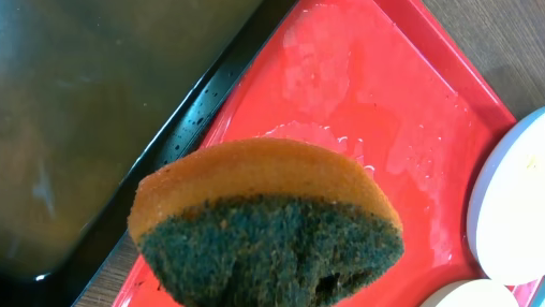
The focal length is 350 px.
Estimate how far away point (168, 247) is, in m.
0.068
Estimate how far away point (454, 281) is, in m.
0.330
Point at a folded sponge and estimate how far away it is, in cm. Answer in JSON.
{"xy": [267, 235], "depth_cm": 6.6}
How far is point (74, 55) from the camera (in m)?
0.160
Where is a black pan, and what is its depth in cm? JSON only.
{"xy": [33, 143], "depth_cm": 15.9}
